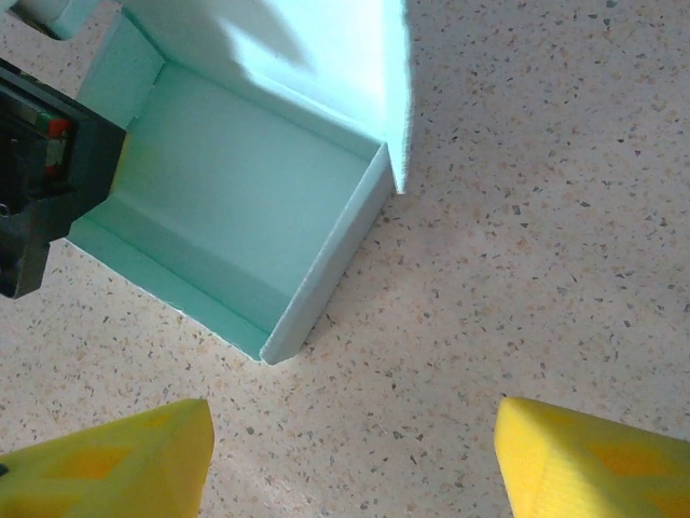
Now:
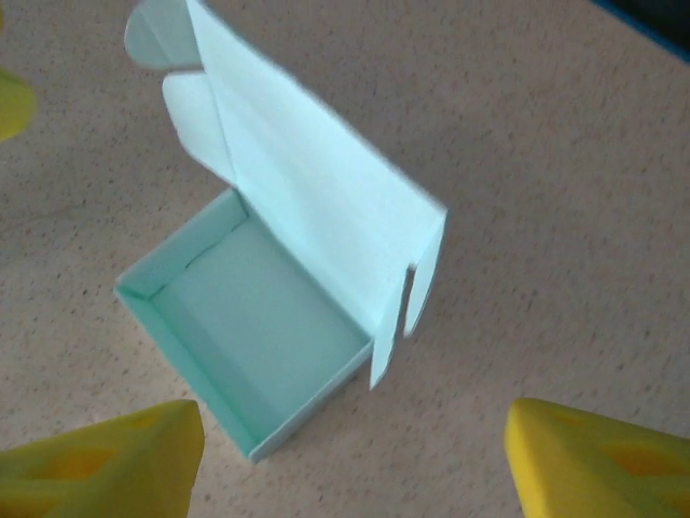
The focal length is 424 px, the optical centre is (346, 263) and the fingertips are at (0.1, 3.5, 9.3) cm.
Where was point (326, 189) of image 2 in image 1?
out of view
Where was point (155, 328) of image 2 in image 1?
[119, 254]
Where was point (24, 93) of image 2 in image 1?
out of view
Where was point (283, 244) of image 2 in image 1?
[229, 74]
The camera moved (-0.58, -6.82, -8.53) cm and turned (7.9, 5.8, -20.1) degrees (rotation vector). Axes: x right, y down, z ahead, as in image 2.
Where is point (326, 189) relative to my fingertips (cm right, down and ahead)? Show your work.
In image 1: out of view, so can't triangulate
Depth ~ 18.6 cm
Right of the camera = (x - centre x) * depth / focal length = (326 - 346) * 18.6 / 424 = -0.9 cm
Down from the camera = (y - centre y) * depth / focal length = (189 - 263) * 18.6 / 424 = -3.2 cm
Offset = (right, down, depth) - fingertips = (-0.9, -3.2, 18.6) - (0.1, 3.5, 9.3) = (-1.0, -6.7, 9.3) cm
Is that point where the fingertips would close? no
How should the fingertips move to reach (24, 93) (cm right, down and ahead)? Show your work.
In image 1: out of view, so can't triangulate
Depth ~ 13.2 cm
Right of the camera ~ -10.2 cm
Down from the camera ~ -5.4 cm
Offset = (right, down, depth) - fingertips = (-10.2, -5.4, 13.2) - (0.1, 3.5, 9.3) = (-10.3, -8.9, 3.9) cm
Is that point where the fingertips would close? no
